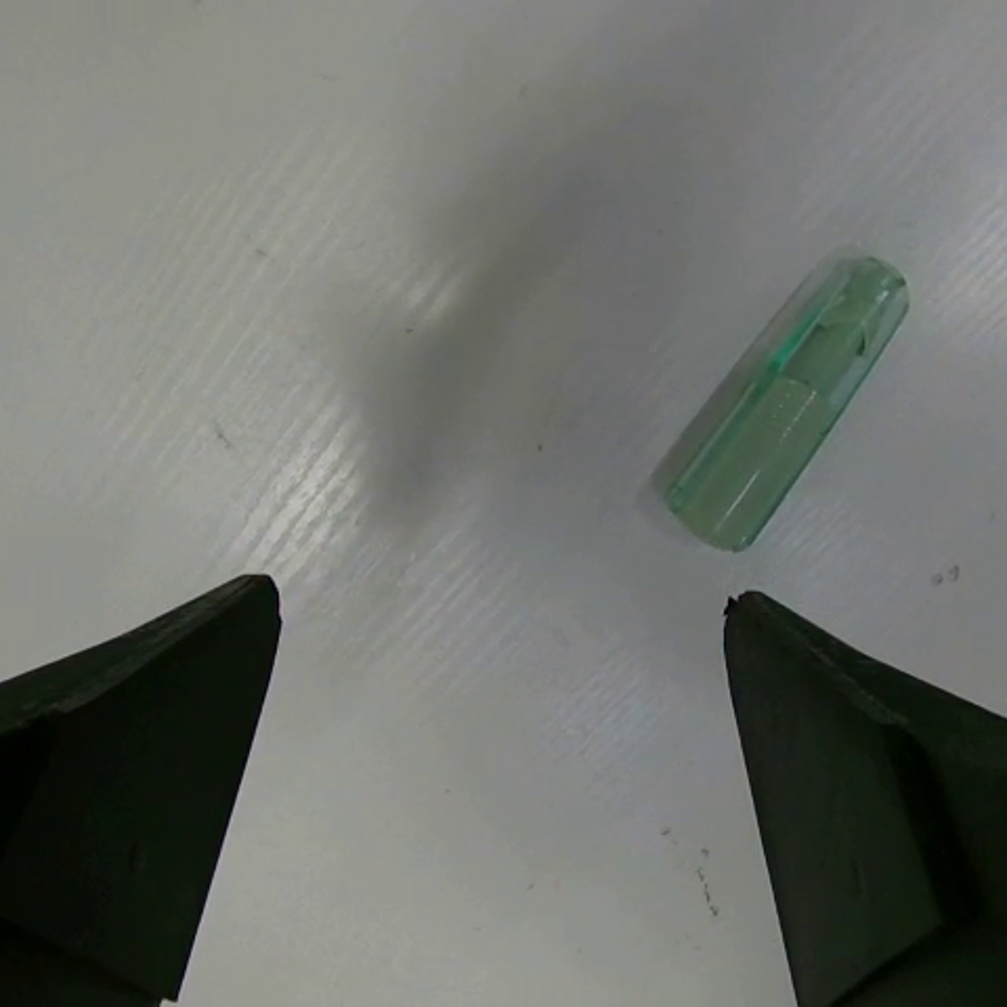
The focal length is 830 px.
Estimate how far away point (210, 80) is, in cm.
20.0
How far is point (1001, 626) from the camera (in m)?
0.246
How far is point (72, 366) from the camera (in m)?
0.218
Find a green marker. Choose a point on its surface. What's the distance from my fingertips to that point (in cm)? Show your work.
Where the fingertips would meet: at (497, 603), depth ≈ 14.9 cm
Green marker: at (743, 452), depth ≈ 22.0 cm
Forward = object depth - fingertip depth = 22.0 - 14.9 = 7.1 cm
Right of the fingertips ≈ 6.3 cm
Down from the fingertips ≈ -3.2 cm
Distance = √(forward² + right² + down²) = √(7.1² + 6.3² + (-3.2)²) = 10.0 cm
